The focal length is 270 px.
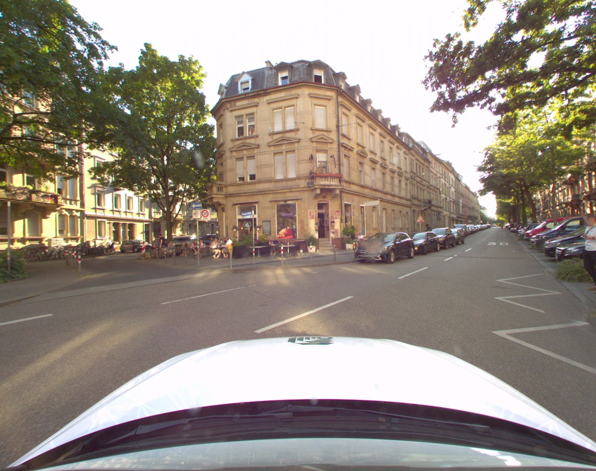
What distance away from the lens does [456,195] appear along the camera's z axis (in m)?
72.9

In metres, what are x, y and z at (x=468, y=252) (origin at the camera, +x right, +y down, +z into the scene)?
(10.56, 1.06, 16.57)

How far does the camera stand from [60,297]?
8.30 meters

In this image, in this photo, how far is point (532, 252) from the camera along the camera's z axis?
15.8m

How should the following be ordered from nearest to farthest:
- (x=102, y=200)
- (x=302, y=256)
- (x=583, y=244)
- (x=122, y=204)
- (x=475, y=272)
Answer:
(x=583, y=244), (x=475, y=272), (x=302, y=256), (x=102, y=200), (x=122, y=204)

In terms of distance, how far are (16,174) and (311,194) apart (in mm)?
23480

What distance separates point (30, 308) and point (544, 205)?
105 meters

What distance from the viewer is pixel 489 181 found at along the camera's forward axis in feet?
90.7

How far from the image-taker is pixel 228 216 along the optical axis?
22.8 metres

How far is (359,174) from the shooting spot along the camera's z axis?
78.8 feet

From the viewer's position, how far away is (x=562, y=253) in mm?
9637

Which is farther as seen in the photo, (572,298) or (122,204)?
(122,204)

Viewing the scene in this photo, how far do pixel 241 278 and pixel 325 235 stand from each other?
1226 centimetres

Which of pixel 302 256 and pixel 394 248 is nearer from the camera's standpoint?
pixel 394 248

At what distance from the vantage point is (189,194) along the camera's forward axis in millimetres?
29755

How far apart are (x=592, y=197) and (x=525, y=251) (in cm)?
2626

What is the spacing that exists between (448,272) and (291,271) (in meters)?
6.12

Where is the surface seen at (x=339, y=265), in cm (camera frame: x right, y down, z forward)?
(198, 143, 1301)

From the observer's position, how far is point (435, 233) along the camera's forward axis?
19.0 meters

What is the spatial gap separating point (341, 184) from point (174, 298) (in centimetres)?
1677

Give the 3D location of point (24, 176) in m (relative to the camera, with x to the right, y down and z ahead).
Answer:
(-22.33, -4.73, 23.09)

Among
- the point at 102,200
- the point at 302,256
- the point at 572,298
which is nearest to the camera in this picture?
the point at 572,298

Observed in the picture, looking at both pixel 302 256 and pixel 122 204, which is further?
pixel 122 204
